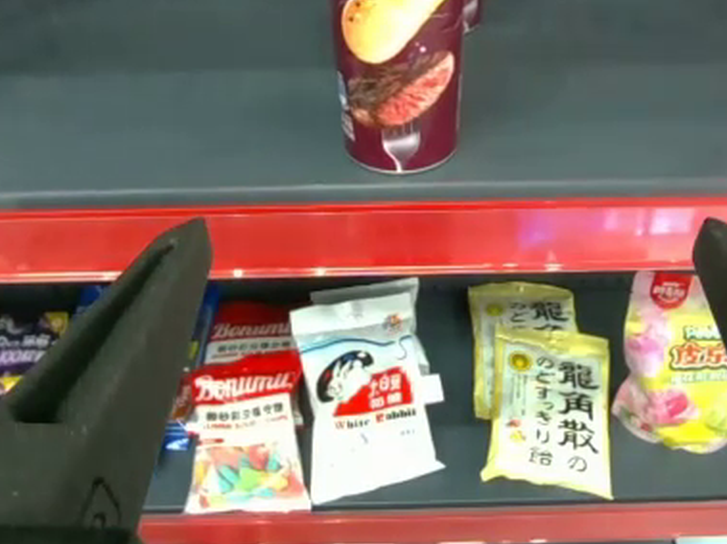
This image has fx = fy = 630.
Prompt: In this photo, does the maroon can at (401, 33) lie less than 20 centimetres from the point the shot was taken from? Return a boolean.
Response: false

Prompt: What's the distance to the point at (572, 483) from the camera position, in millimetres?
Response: approximately 626 millimetres

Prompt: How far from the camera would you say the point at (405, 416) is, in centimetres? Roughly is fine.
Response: approximately 68 centimetres

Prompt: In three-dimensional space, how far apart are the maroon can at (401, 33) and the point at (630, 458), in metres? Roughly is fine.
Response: approximately 0.55 metres

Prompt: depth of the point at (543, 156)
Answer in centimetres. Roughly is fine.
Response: approximately 34 centimetres

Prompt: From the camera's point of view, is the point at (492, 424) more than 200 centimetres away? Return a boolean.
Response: false

